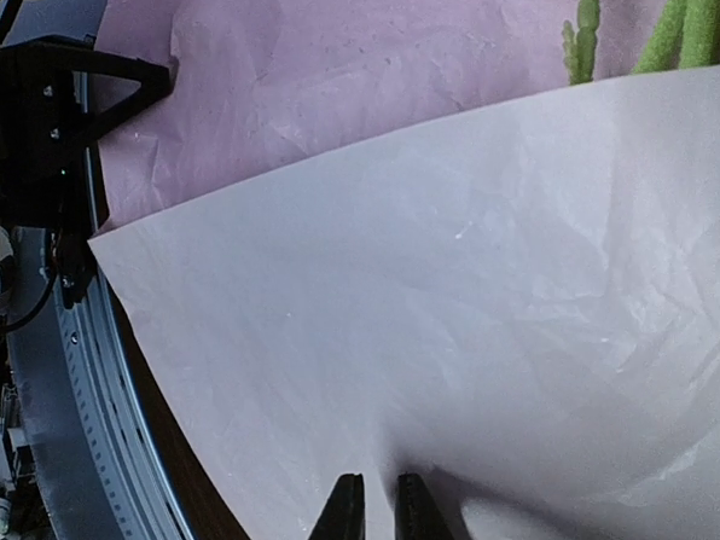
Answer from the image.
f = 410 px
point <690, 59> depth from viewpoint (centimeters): 7
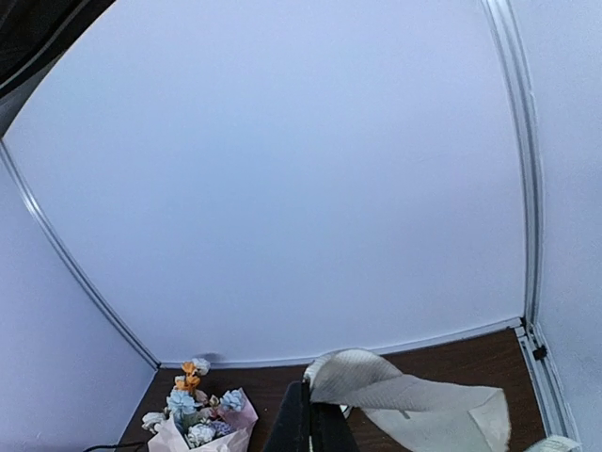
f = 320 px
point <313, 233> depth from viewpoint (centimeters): 61
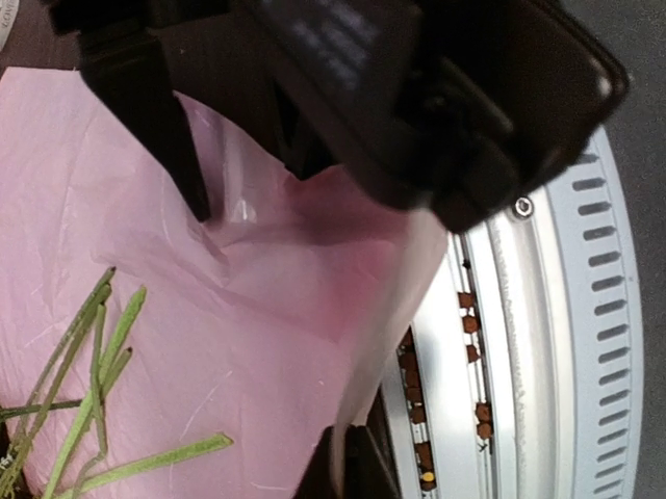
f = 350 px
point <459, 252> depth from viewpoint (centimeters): 14
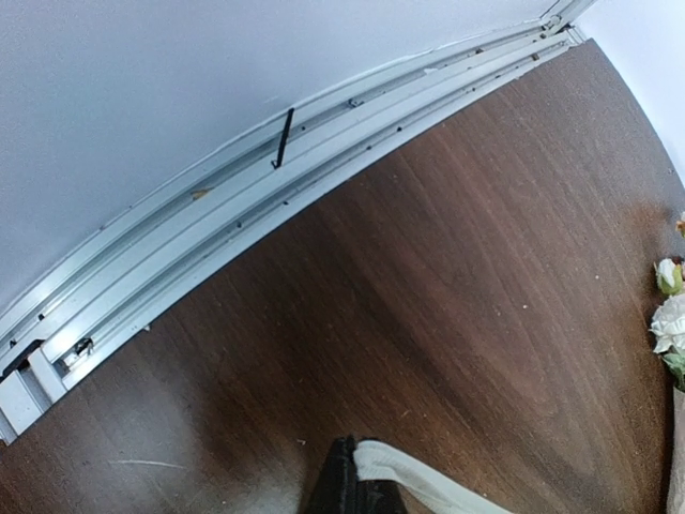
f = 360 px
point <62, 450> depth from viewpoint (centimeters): 10
